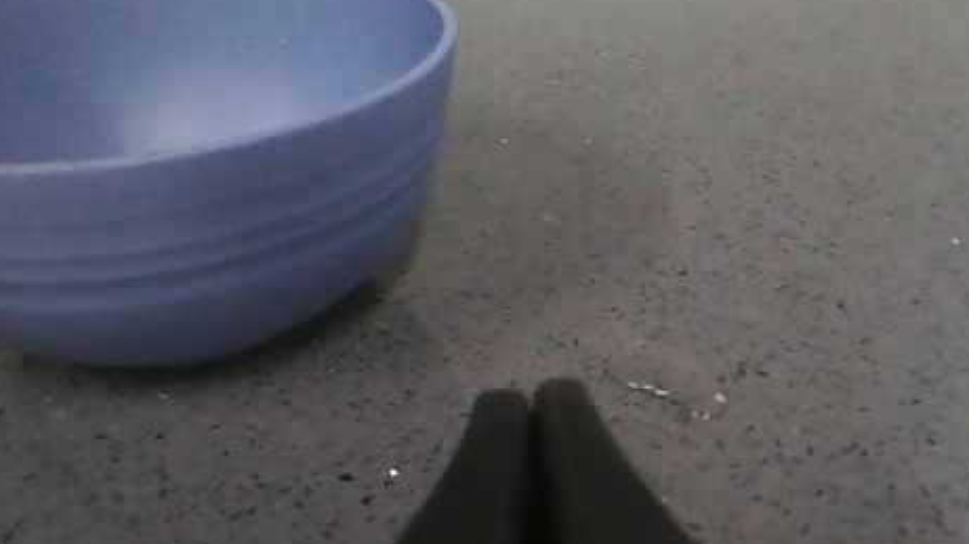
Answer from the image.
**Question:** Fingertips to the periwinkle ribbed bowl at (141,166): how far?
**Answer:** 106 millimetres

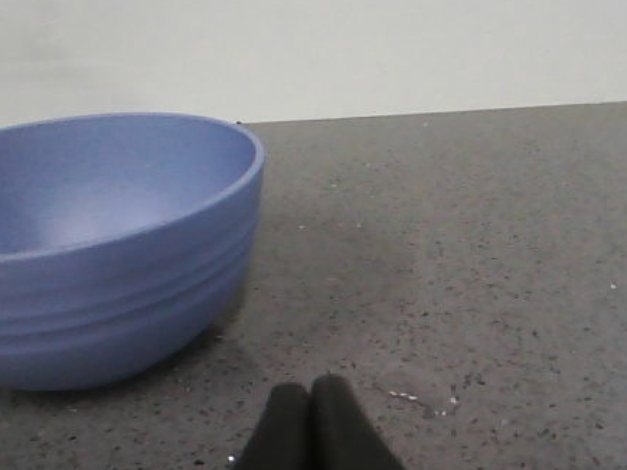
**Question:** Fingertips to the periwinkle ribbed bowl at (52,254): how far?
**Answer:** 105 millimetres

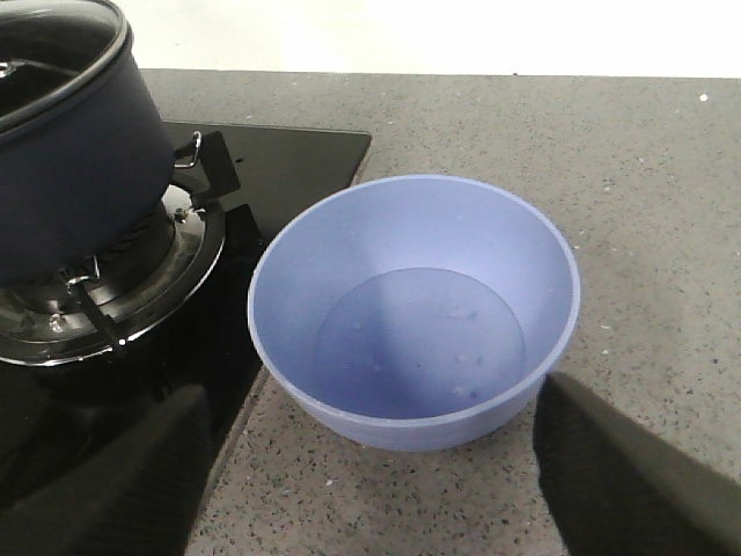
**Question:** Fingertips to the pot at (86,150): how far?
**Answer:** 225 millimetres

